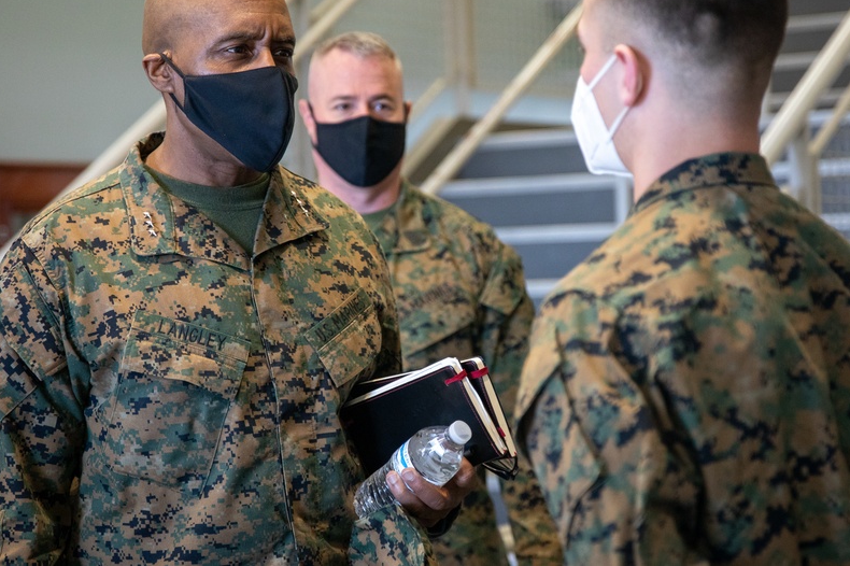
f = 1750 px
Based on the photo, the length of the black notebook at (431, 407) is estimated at 0.7 feet.
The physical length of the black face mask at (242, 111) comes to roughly 0.6 feet.
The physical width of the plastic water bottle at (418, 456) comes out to 0.2 feet.
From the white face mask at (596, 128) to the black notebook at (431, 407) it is 1.6 feet.
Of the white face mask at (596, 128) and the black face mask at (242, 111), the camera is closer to the white face mask.
